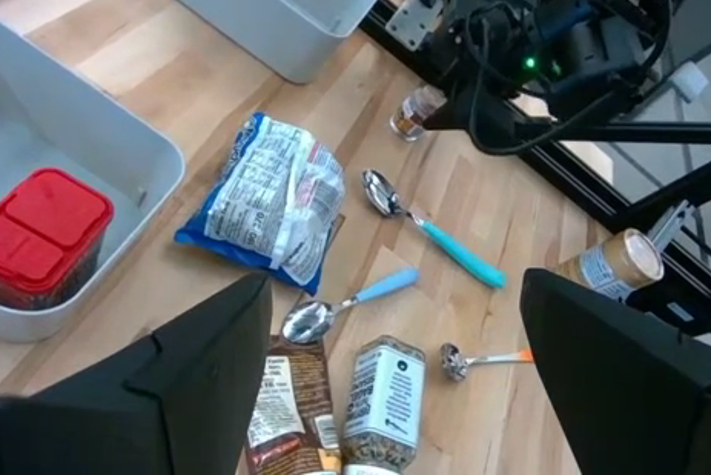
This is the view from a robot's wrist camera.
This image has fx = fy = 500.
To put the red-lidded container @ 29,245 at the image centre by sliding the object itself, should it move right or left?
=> right
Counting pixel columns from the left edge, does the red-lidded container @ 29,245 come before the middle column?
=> yes
